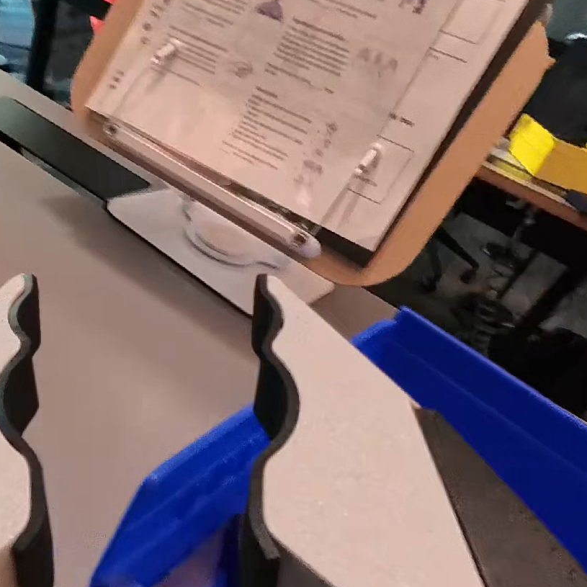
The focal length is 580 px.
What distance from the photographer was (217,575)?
1.012ft

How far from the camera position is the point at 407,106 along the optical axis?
48.9 centimetres

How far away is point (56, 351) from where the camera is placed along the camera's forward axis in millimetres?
390

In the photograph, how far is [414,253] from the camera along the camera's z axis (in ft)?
1.581

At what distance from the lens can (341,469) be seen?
8.3cm
